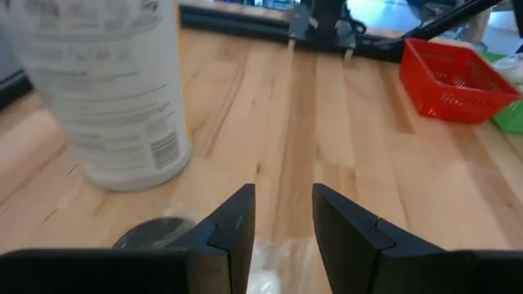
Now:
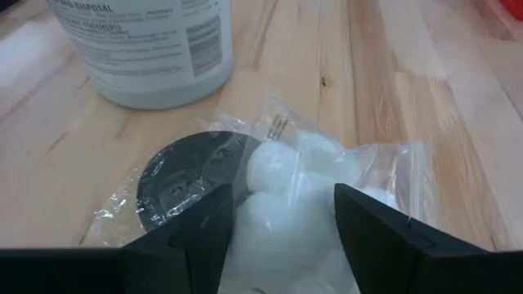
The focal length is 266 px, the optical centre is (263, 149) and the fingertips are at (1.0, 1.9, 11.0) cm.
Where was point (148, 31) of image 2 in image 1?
[123, 147]
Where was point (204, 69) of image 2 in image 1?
[165, 164]
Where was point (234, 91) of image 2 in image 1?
[188, 177]
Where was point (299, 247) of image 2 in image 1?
out of view
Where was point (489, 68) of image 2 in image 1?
[388, 158]
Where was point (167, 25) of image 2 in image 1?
[136, 143]
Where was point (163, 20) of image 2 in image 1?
[134, 140]
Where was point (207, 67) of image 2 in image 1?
[167, 162]
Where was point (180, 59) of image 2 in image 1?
[145, 161]
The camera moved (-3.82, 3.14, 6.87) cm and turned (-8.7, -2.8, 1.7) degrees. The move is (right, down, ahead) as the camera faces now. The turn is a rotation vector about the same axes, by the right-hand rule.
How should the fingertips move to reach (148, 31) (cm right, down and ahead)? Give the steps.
Match in image 1: (123, 147)
Lens distortion: small
Without the rotation = (123, 147) rotated by (8.7, 2.8, -1.7) degrees = (137, 111)
Shift in y = 111 - 31 = 80 px
Pixels from centre = 111 - 149 = -38 px
Depth = (focal length × move down - pixels from centre × move ahead) / shift = (266 × 3.14 - (-38) × 6.87) / 80 = (835.24 - (-261.06)) / 80 = 1096.3 / 80 = 13.7 cm
Right of the camera = (x - centre x) × depth / focal length = (148 - 263) × 13.7 / 266 = -5.9 cm
Down from the camera = (y - centre y) × depth / focal length = (31 - 149) × 13.7 / 266 = -6.1 cm
Offset = (right, down, depth) - fingertips = (-5.9, -6.1, 13.7) - (1.0, 1.9, 11.0) = (-6.9, -8.0, 2.7) cm
Between the fingers? no
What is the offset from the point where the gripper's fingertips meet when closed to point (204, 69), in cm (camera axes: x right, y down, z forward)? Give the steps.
Match in image 1: (165, 164)
Lens distortion: small
Without the rotation = (165, 164) rotated by (8.7, 2.8, -1.7) degrees = (179, 126)
Shift in y = 126 - 69 = 57 px
Pixels from centre = 126 - 149 = -23 px
Depth = (focal length × move down - pixels from centre × move ahead) / shift = (266 × 3.14 - (-23) × 6.87) / 57 = (835.24 - (-158.01)) / 57 = 993.25 / 57 = 17.4 cm
Right of the camera = (x - centre x) × depth / focal length = (204 - 263) × 17.4 / 266 = -3.9 cm
Down from the camera = (y - centre y) × depth / focal length = (69 - 149) × 17.4 / 266 = -5.2 cm
Offset = (right, down, depth) - fingertips = (-3.9, -5.2, 17.4) - (1.0, 1.9, 11.0) = (-4.9, -7.1, 6.4) cm
Between the fingers? no
